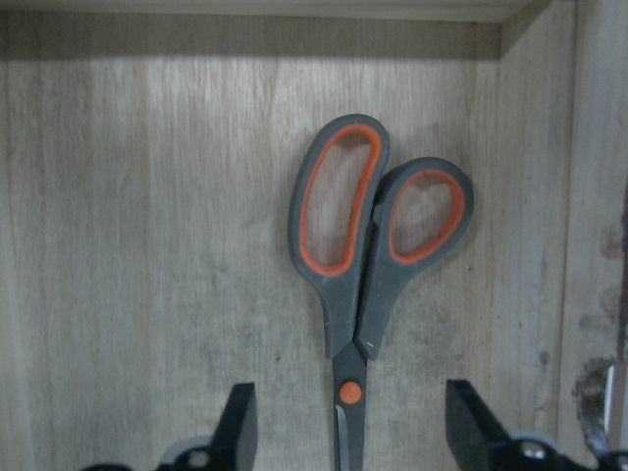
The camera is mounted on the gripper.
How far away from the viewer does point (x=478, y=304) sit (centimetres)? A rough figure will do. 21 cm
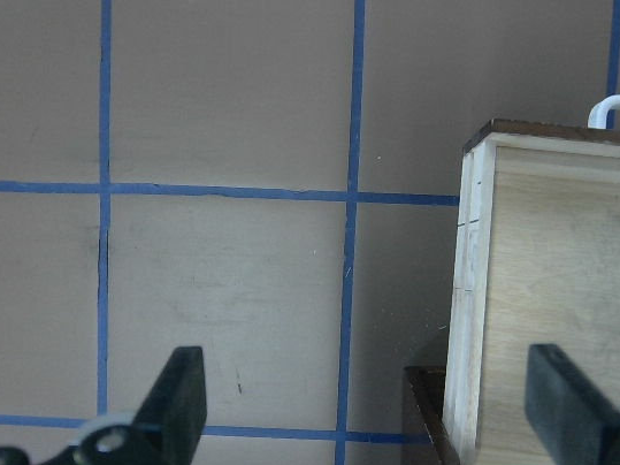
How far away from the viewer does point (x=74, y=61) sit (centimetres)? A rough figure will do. 52 cm
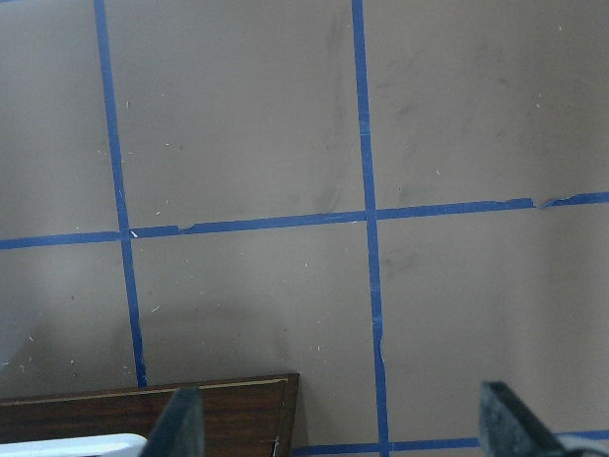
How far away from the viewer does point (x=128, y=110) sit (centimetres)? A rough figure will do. 44 cm
